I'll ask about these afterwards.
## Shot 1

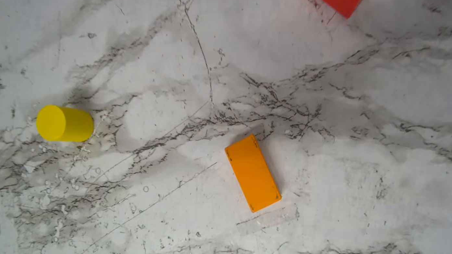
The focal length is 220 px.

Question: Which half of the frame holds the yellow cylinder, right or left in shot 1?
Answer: left

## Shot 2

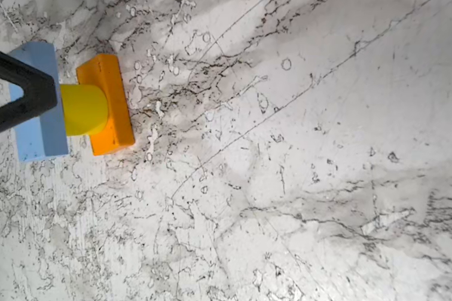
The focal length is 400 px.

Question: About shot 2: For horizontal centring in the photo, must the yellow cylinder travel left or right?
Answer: right

